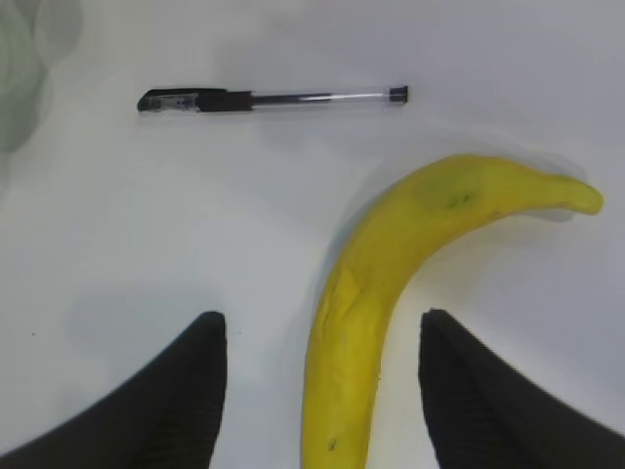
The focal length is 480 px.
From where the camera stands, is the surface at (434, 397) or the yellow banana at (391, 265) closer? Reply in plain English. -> Checking the surface at (434, 397) against the yellow banana at (391, 265), the one with less depth is the surface at (434, 397).
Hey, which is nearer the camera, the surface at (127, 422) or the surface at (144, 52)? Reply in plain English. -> The surface at (127, 422) and the surface at (144, 52) differ in depth, and the closer of them is the surface at (127, 422).
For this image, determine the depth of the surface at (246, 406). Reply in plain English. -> The estimated depth of the surface at (246, 406) from the camera is 0.26 m.
